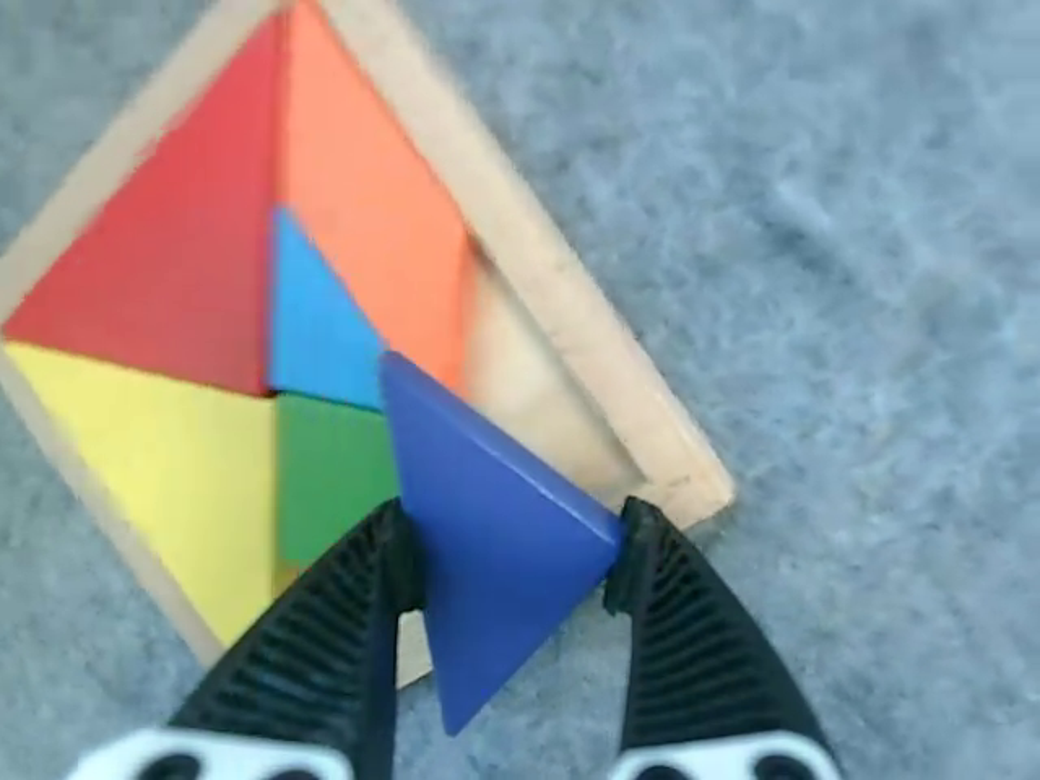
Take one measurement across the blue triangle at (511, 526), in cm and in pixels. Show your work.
Real size ~ 3.1 cm
Endpoints: (423, 542), (607, 509)
Size in pixels = sqrt((607 - 423)**2 + (542 - 509)**2) = 187 px
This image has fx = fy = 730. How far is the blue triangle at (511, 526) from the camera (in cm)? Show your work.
Distance = focal length * real size / size in pixels = 730 * 3.1 / 187 = 12.1 cm
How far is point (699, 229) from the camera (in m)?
0.120
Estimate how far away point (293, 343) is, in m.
0.137
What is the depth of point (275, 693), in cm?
8.3
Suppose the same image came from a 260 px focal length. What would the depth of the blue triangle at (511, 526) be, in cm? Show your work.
Distance = focal length * real size / size in pixels = 260 * 3.1 / 187 = 4.3 cm
